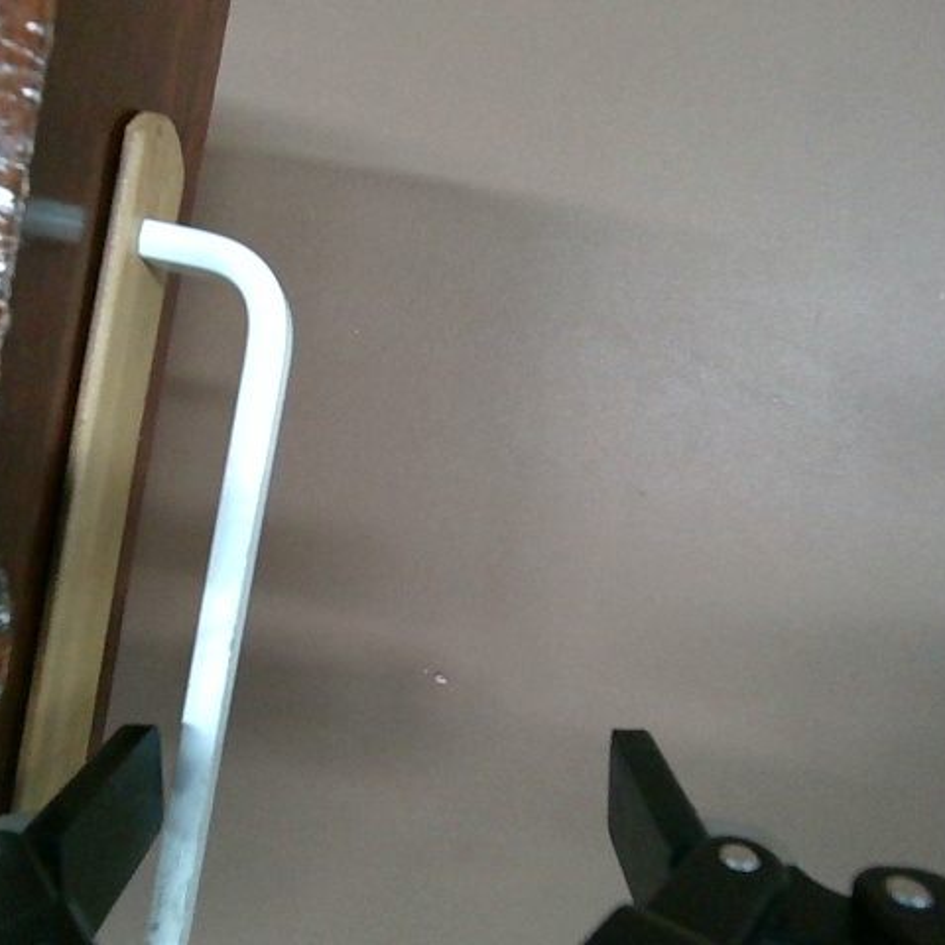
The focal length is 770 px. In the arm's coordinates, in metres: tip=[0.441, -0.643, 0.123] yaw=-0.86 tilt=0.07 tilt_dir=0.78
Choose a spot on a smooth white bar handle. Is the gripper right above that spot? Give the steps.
Smooth white bar handle: at (233, 571)
Spot straight below the gripper: (410, 634)
Gap right in the picture ≈ -0.025 m
Gap up in the picture ≈ 0.046 m
Picture right, in the arm's axes = (cos(yaw), sin(yaw)) = (cos(-0.86), sin(-0.86)) = (0.652, -0.758)
Picture up, in the arm's axes = (-sin(yaw), cos(yaw)) = (0.758, 0.652)
Move = gap right × picture right + gap up × picture up = -0.025 × (0.652, -0.758) + 0.046 × (0.758, 0.652) = (0.019, 0.049) m
Goal = tip + move = (0.441, -0.643) + (0.019, 0.049) = (0.460, -0.594) m
Distance to move = √(0.019² + 0.049²) = 0.053 m
Lined up (within 0.02 m)? 0.053 ≥ 0.02, so no
